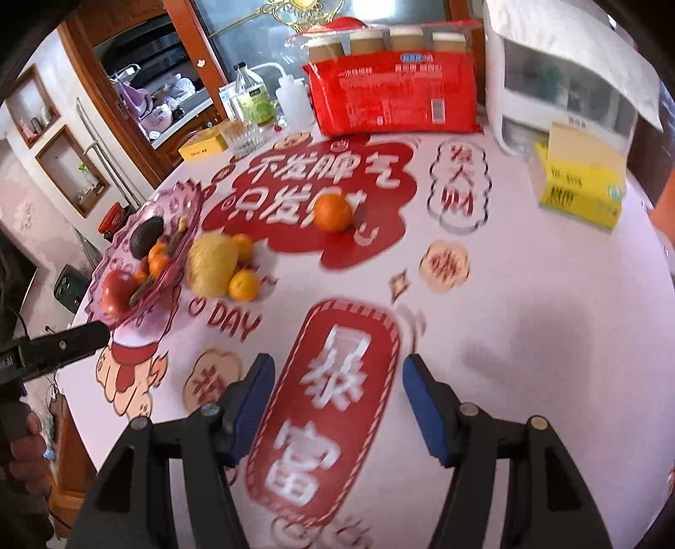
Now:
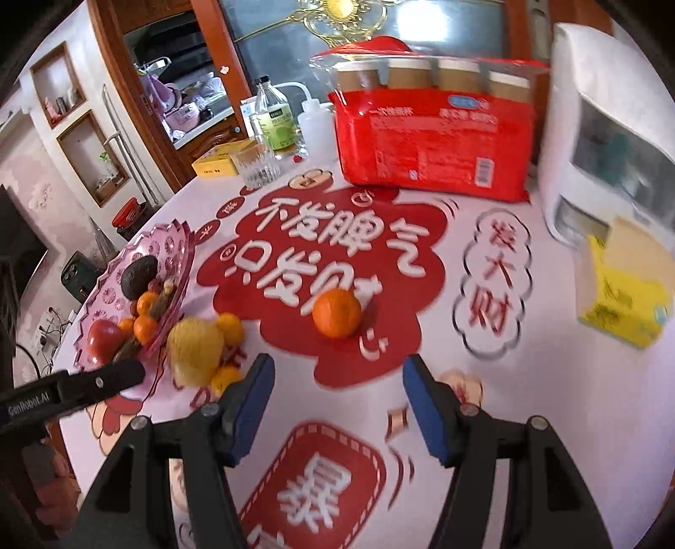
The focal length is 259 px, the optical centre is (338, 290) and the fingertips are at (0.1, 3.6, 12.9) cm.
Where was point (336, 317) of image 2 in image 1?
[333, 213]
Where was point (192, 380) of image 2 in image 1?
[212, 284]
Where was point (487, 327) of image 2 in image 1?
[458, 212]
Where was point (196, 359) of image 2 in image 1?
[216, 264]
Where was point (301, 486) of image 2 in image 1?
[323, 362]
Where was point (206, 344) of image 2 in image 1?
[225, 248]
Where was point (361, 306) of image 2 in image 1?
[352, 209]
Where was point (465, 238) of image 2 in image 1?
[429, 159]
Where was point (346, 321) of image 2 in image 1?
[341, 217]
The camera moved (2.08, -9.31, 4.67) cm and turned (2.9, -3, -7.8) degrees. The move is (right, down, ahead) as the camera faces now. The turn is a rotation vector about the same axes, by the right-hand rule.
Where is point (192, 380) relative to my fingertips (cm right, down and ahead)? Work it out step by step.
In image 1: (212, 284)
Lens distortion: too large to triangulate
Depth by eye ≈ 19.7 cm
Right of the camera ≈ -13.2 cm
Down from the camera ≈ 8.1 cm
From the fingertips = (right, down, depth) − fingertips = (-13.2, 8.1, 19.7) − (0.1, 3.6, 12.9) = (-13.3, 4.5, 6.8) cm
Between the fingers? no
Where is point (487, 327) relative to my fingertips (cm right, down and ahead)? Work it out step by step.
In image 1: (458, 212)
Lens distortion: too large to triangulate
Depth by eye ≈ 21.8 cm
Right of the camera ≈ 14.4 cm
Down from the camera ≈ 3.6 cm
From the fingertips = (right, down, depth) − fingertips = (14.4, 3.6, 21.8) − (0.1, 3.6, 12.9) = (14.3, 0.0, 8.9) cm
Between the fingers? no
